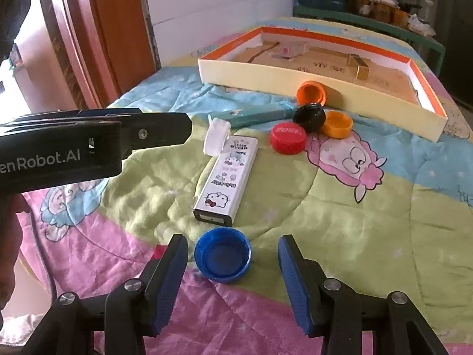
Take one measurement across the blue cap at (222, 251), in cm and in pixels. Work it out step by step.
Physical size ~ 3.0 cm
Opposite edges: (217, 281), (228, 227)
Apparent size = sqrt((228 - 217)**2 + (281 - 227)**2) = 55 px
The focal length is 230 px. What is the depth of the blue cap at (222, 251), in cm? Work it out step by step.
Depth = focal length * physical size / apparent size = 230 * 3.0 / 55 = 12.5 cm
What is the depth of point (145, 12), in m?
0.27
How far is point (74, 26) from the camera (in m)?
0.22
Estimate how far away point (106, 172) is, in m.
0.07
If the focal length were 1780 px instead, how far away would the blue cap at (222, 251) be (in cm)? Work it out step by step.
Depth = focal length * physical size / apparent size = 1780 * 3.0 / 55 = 97.1 cm
